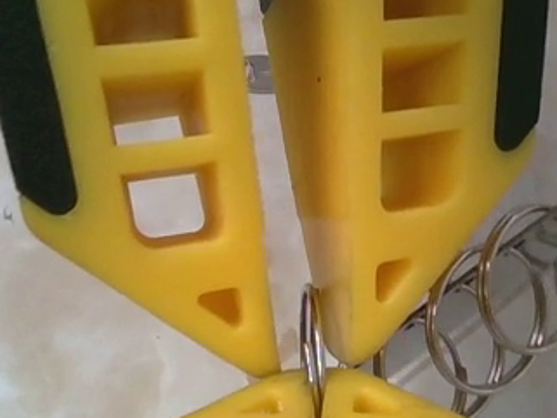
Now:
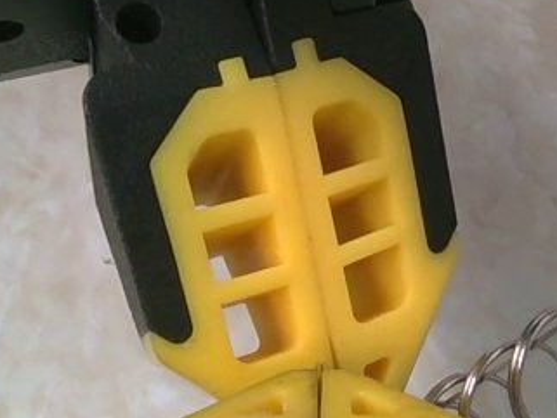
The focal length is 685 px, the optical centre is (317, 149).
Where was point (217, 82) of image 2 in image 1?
moved
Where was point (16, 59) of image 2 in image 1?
moved
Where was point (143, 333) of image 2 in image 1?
moved
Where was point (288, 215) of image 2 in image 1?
moved
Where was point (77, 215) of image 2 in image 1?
out of view
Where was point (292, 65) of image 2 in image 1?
moved
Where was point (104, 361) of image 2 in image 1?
out of view
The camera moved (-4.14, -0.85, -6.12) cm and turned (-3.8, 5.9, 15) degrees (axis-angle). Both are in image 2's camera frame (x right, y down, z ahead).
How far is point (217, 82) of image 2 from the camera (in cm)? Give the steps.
In image 1: it moved, so can't triangulate
Depth: about 9.5 cm
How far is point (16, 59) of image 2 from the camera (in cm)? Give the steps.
In image 1: it moved, so can't triangulate
Depth: about 11.5 cm
